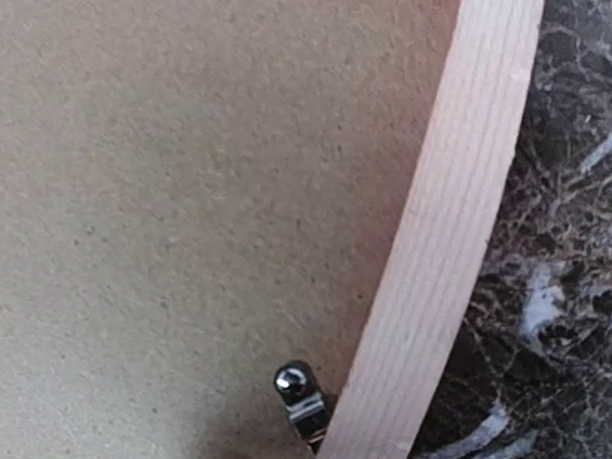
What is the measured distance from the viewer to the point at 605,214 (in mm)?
99

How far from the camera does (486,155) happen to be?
0.304 ft

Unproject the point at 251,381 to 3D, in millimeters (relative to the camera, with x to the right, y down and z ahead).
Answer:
(-11, 31, 102)

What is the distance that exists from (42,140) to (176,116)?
0.037 metres

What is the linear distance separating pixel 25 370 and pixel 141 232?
0.160 ft

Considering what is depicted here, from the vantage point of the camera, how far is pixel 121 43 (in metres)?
0.110

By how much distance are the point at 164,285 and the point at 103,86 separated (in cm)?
4.9

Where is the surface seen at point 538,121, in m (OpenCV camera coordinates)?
(0.051, -0.024, 0.103)

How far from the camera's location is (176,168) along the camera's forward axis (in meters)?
0.107

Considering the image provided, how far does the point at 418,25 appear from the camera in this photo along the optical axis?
10.0cm

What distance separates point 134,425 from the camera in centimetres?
10.5

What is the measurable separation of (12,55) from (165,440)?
10.7 centimetres

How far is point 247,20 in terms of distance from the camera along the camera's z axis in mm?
106

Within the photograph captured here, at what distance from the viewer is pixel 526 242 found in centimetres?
10.3

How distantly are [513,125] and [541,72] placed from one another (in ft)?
0.074

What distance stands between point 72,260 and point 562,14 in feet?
0.421

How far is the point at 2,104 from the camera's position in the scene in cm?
11.5

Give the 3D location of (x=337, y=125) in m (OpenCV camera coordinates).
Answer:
(0.007, -0.021, 0.102)
